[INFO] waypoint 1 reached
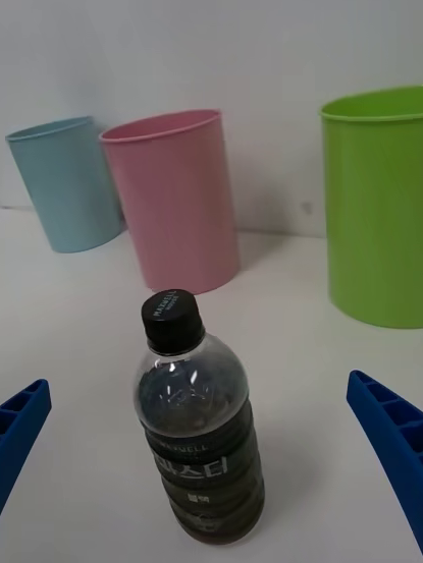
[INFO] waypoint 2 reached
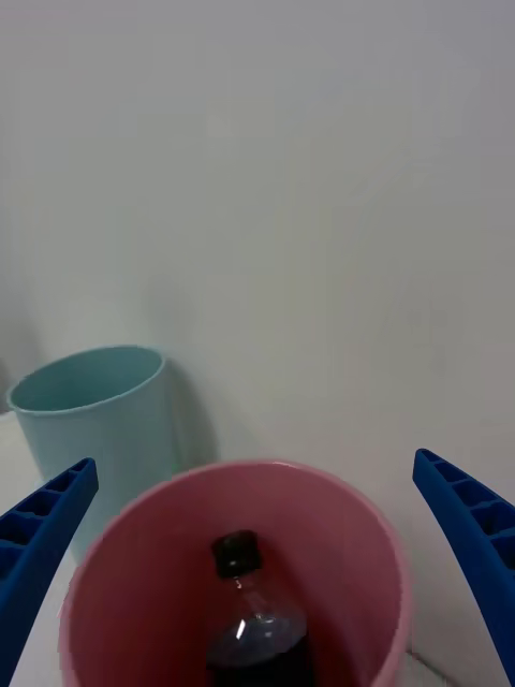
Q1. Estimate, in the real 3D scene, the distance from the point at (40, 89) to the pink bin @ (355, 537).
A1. around 0.60 m

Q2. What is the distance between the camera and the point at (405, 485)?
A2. around 0.32 m

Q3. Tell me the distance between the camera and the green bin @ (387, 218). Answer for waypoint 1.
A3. around 0.38 m

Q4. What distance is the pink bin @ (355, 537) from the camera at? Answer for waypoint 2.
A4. around 0.24 m

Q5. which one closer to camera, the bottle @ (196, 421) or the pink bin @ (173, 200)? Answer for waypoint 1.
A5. the bottle

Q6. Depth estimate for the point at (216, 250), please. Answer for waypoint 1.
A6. around 0.55 m

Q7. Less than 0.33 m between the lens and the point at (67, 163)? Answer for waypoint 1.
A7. no

